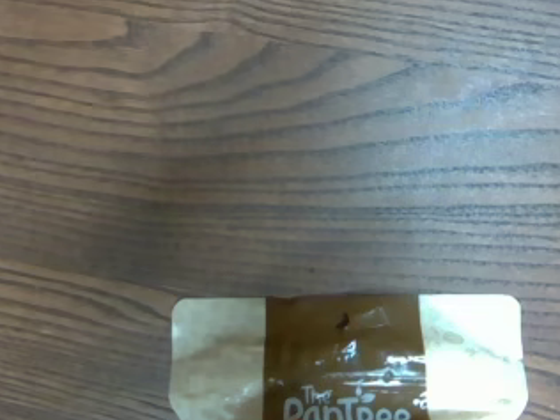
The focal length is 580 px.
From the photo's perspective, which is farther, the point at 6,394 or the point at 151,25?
the point at 6,394

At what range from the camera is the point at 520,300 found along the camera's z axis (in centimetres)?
25.8

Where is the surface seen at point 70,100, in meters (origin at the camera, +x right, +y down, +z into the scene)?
(-0.099, -0.052, 0.266)

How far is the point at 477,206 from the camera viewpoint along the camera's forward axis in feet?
0.840

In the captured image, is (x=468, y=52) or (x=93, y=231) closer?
(x=468, y=52)

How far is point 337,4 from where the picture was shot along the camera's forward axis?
252 mm

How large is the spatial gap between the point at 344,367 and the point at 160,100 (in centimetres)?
14.5

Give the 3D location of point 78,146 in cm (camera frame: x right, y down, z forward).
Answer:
(-9.5, -3.0, 26.8)

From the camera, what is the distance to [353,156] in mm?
258

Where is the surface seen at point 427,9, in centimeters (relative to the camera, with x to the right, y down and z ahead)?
(6.4, -8.8, 25.0)

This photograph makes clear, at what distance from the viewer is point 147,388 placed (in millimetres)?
276

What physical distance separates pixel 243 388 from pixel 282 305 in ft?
0.131

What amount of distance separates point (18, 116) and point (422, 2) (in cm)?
19.3

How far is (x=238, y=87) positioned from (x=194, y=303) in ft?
0.334

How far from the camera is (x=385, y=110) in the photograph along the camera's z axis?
25.5cm

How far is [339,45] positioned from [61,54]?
129mm

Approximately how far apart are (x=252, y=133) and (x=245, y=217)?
38 mm

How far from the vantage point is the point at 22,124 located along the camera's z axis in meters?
0.269

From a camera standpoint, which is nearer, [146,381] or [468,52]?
[468,52]

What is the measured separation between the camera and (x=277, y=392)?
250 mm

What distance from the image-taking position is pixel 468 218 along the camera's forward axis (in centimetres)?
25.7
